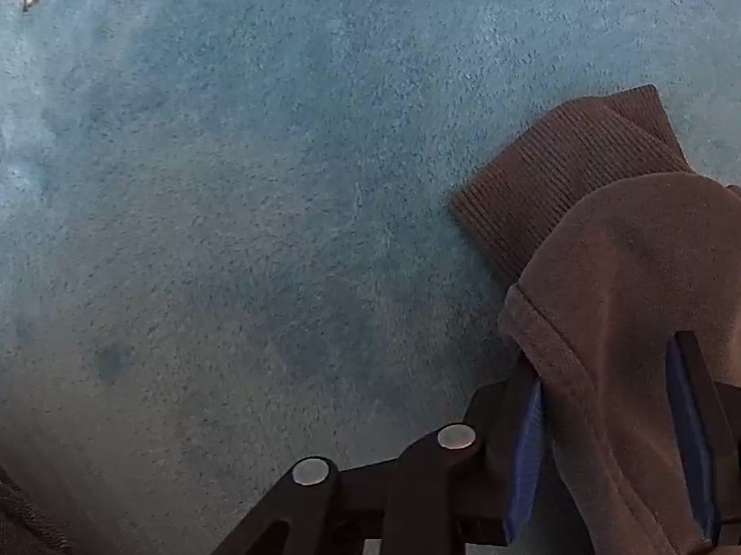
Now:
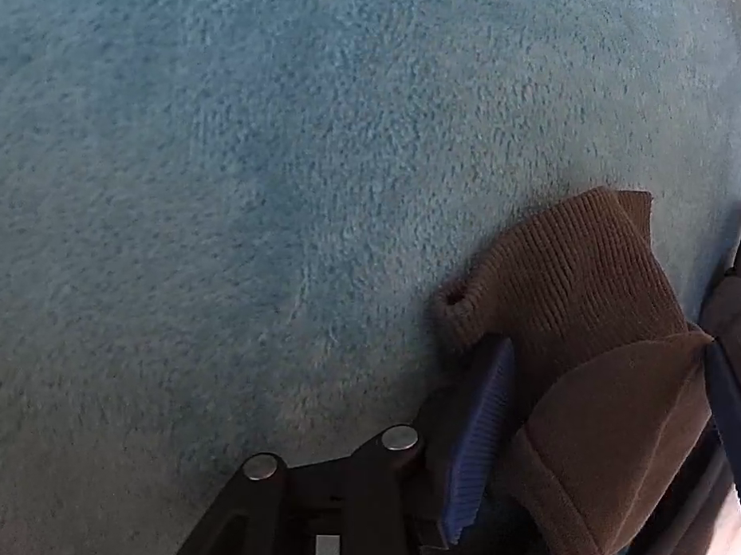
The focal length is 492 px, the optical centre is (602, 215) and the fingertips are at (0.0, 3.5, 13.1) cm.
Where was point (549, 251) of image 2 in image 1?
[541, 154]
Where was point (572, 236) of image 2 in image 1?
[559, 138]
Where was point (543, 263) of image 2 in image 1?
[536, 165]
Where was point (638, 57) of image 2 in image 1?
out of view
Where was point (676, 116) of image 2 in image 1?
[680, 28]
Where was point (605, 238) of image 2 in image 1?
[592, 134]
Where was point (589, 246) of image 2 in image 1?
[577, 143]
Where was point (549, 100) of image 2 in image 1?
[523, 40]
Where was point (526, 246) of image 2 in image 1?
[521, 152]
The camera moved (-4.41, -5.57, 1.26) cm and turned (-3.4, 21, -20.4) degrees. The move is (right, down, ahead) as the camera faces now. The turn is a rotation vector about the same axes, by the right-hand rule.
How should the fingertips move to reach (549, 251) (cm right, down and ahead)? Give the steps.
In image 1: (541, 154)
Lens distortion: small
Corrected for the turn = (541, 154) rotated by (3.4, -21, 20.4) degrees = (378, 61)
Shift in y = 61 - 251 = -190 px
Pixels from centre = 61 - 215 = -154 px
Depth = (focal length * move down - pixels from centre * move ahead) / shift = (492 * (-5.57) - (-154) * 1.26) / (-190) = (-2740.44 - (-194.04)) / (-190) = -2546.4 / (-190) = 13.4 cm
Right of the camera = (x - centre x) * depth / focal length = (549 - 602) * 13.4 / 492 = -1.4 cm
Down from the camera = (y - centre y) * depth / focal length = (251 - 215) * 13.4 / 492 = 1.0 cm
From the fingertips = (right, down, depth) - fingertips = (-1.4, 1.0, 13.4) - (0.0, 3.5, 13.1) = (-1.4, -2.5, 0.3) cm
Between the fingers? no
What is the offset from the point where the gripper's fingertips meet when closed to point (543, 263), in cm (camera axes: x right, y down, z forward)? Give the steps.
In image 1: (536, 165)
Lens distortion: small
Corrected for the turn = (536, 165) rotated by (3.4, -21, 20.4) degrees = (368, 70)
Shift in y = 70 - 263 = -193 px
Pixels from centre = 70 - 215 = -145 px
Depth = (focal length * move down - pixels from centre * move ahead) / shift = (492 * (-5.57) - (-145) * 1.26) / (-193) = (-2740.44 - (-182.7)) / (-193) = -2557.74 / (-193) = 13.3 cm
Right of the camera = (x - centre x) * depth / focal length = (543 - 602) * 13.3 / 492 = -1.6 cm
Down from the camera = (y - centre y) * depth / focal length = (263 - 215) * 13.3 / 492 = 1.3 cm
From the fingertips = (right, down, depth) - fingertips = (-1.6, 1.3, 13.3) - (0.0, 3.5, 13.1) = (-1.6, -2.2, 0.2) cm
Between the fingers? no
